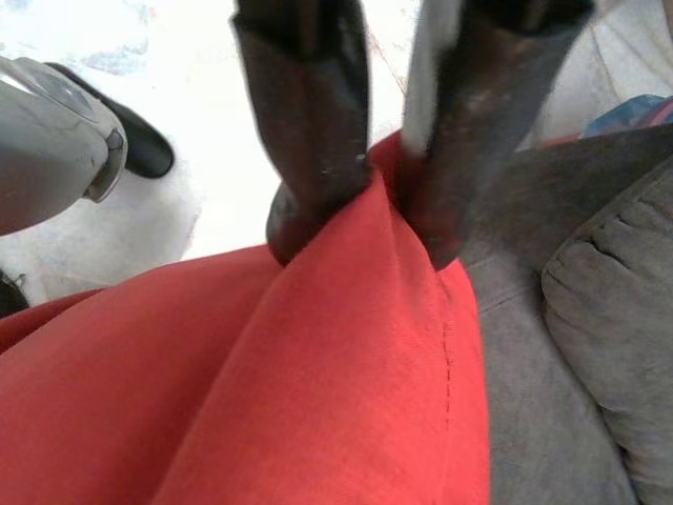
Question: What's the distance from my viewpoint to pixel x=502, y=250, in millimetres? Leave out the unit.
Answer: 371

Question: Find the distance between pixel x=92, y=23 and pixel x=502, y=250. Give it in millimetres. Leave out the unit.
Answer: 579

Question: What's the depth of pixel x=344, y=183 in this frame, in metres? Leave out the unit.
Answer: 0.065

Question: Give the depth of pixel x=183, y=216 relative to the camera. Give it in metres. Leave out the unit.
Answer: 0.609

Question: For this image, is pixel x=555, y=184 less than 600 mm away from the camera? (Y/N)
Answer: Y

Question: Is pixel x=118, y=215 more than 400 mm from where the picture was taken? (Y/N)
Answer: Y

